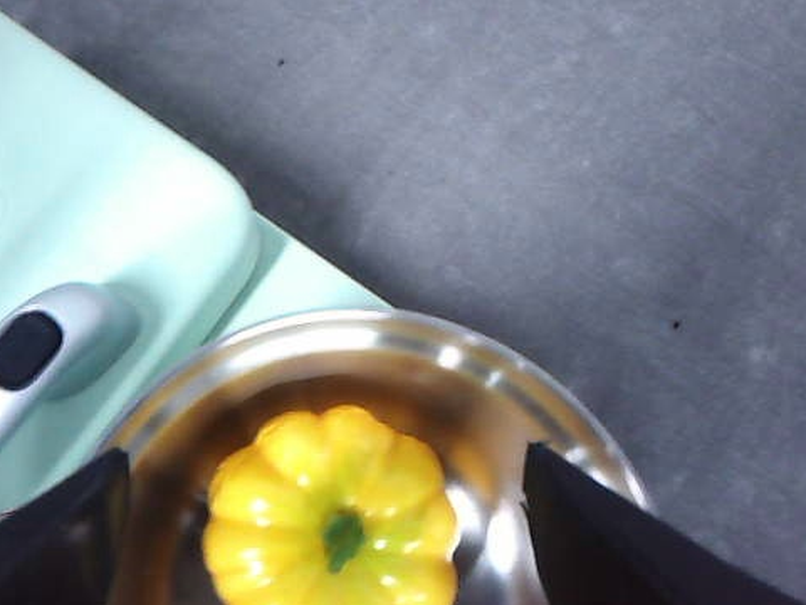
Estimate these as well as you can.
**Question:** Along the approach direction, how far must the gripper still advance to reach the yellow pumpkin? In inches, please. Reply in plain English.
**Answer:** Depth-wise, along the approach, the yellow pumpkin lies in front of the fingers by 3 inches.

**Question:** Move the jaws to point at the yellow pumpkin: how far each way? In inches, please. Reply in plain English.
**Answer:** For the TCP to aim directly at the yellow pumpkin, the required in-plane correction is 0 inches to the right and 3 inches down.

